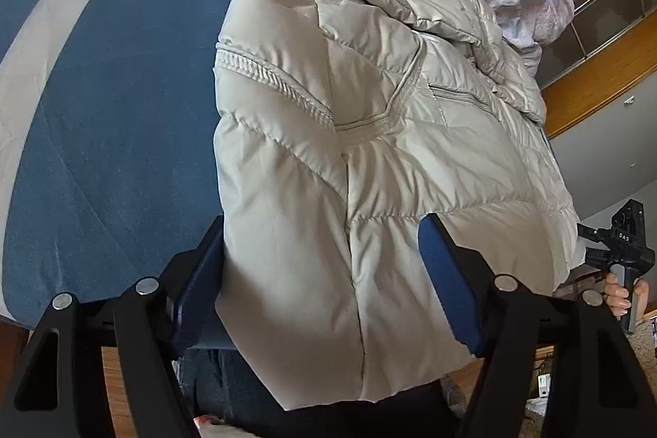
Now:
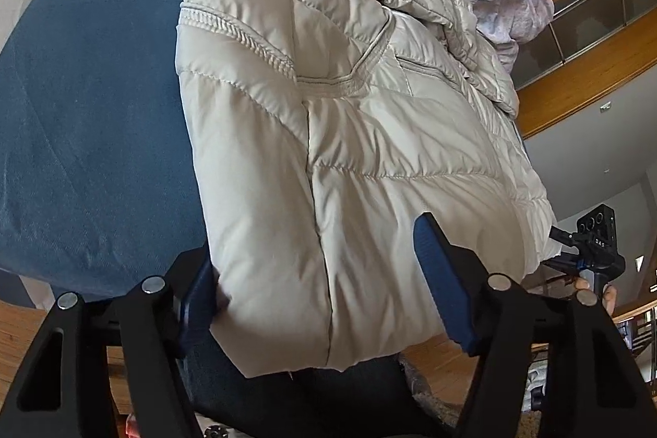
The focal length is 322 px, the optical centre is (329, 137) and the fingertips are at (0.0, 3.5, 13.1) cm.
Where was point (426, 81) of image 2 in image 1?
[459, 108]
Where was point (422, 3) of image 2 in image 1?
[450, 23]
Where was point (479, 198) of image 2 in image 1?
[512, 226]
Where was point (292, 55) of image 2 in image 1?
[330, 105]
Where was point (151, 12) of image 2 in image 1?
[185, 64]
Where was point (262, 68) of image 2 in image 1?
[305, 125]
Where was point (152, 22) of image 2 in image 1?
[188, 75]
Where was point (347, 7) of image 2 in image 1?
[379, 38]
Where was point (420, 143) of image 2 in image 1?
[456, 176]
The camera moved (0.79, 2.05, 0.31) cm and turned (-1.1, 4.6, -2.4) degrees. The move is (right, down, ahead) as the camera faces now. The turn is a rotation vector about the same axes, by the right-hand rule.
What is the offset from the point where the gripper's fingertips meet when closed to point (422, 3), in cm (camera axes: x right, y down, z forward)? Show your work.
In image 1: (450, 23)
Lens distortion: too large to triangulate
Estimated depth ≈ 29.0 cm
Right of the camera ≈ 9.2 cm
Down from the camera ≈ -13.2 cm
Offset = (right, down, depth) - fingertips = (9.2, -13.2, 29.0) - (0.0, 3.5, 13.1) = (9.2, -16.7, 15.9) cm
Between the fingers? no
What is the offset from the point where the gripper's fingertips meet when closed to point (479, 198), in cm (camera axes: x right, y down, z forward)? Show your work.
In image 1: (512, 226)
Lens distortion: too large to triangulate
Estimated depth ≈ 18.8 cm
Right of the camera ≈ 9.6 cm
Down from the camera ≈ 3.9 cm
Offset = (right, down, depth) - fingertips = (9.6, 3.9, 18.8) - (0.0, 3.5, 13.1) = (9.6, 0.4, 5.7) cm
Between the fingers? no
